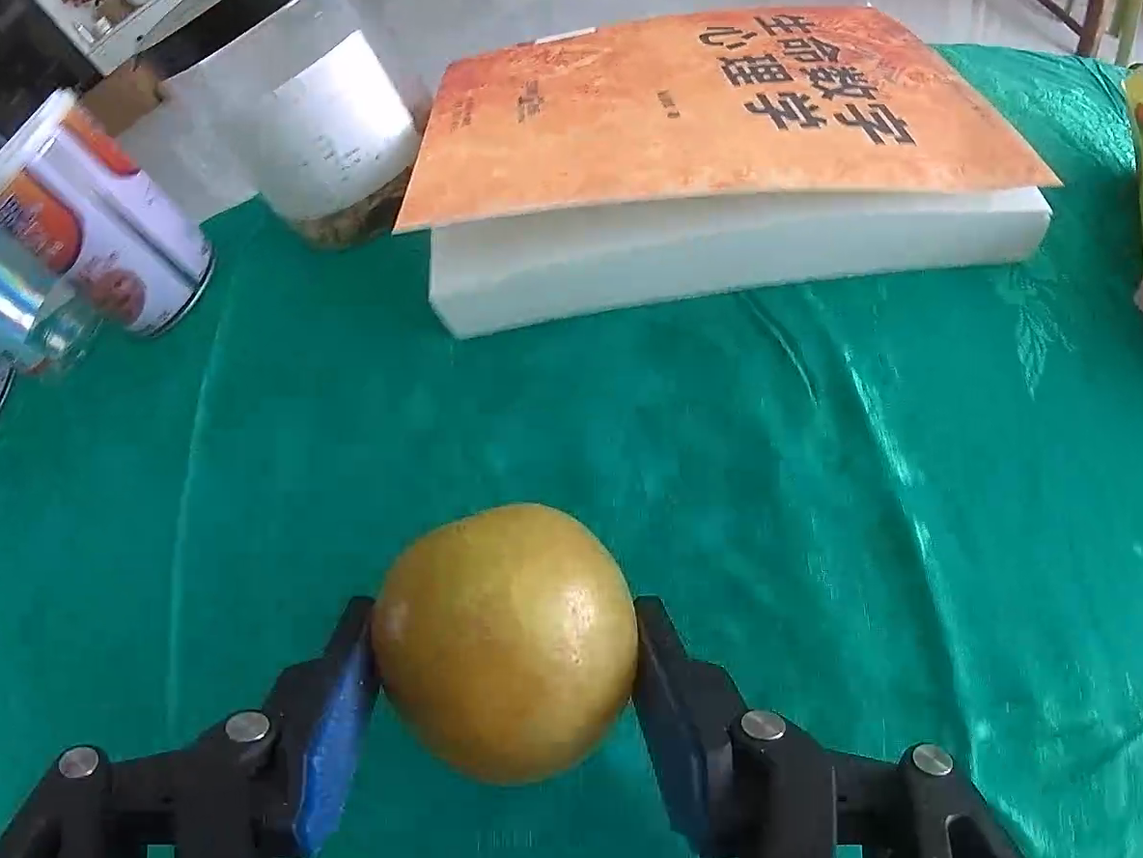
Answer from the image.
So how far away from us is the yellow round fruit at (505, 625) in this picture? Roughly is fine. 3 in
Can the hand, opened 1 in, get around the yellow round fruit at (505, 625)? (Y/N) N
